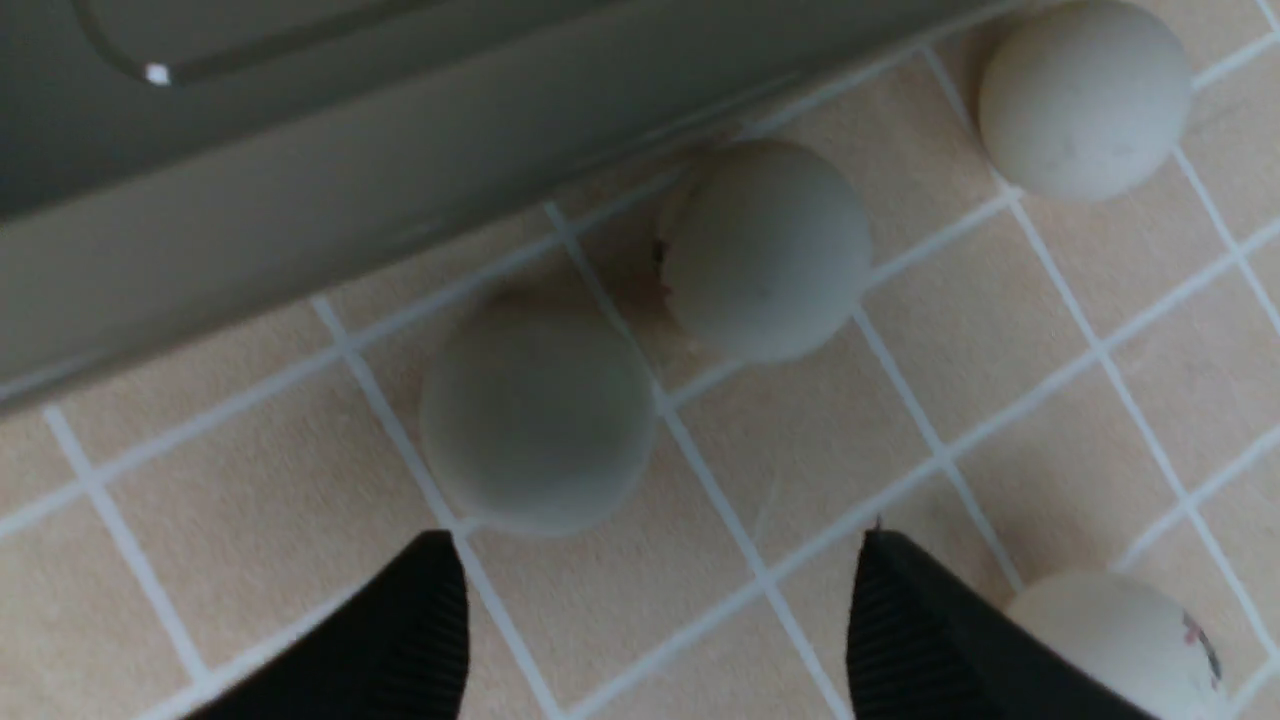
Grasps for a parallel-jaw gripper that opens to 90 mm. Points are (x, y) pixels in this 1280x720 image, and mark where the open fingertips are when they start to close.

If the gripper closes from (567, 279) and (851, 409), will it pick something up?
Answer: No

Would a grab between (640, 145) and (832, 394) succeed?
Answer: Yes

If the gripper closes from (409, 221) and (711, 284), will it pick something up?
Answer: No

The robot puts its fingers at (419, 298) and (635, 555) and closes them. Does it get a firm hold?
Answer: Yes

